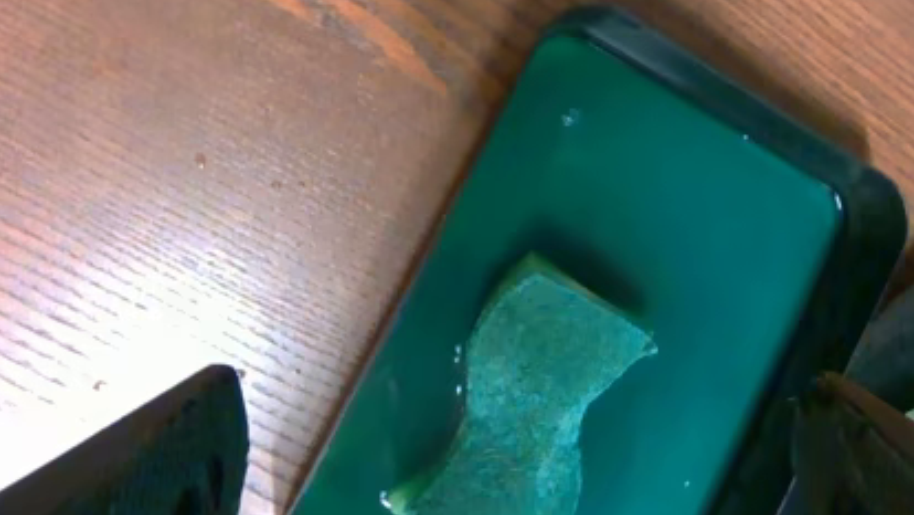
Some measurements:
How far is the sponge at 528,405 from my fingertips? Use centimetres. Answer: 20.2
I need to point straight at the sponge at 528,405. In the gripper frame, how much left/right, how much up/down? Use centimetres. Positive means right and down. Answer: 0.3, 14.4
